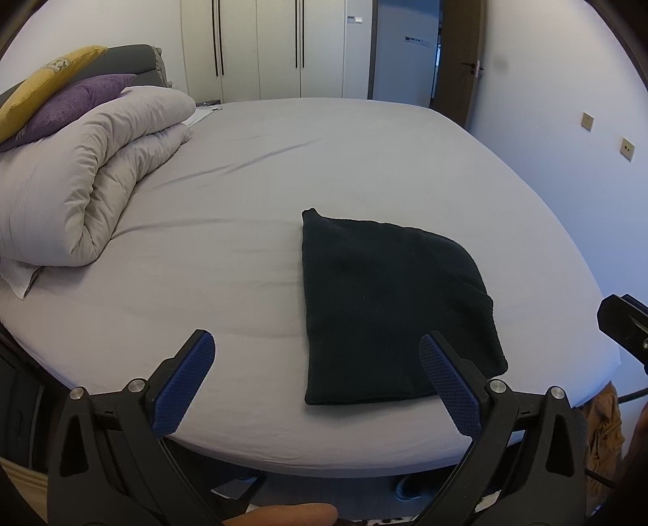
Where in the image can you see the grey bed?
(284, 170)

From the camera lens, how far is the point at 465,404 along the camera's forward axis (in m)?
0.06

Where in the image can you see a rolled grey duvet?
[81,178]

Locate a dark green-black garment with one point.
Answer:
(389, 308)
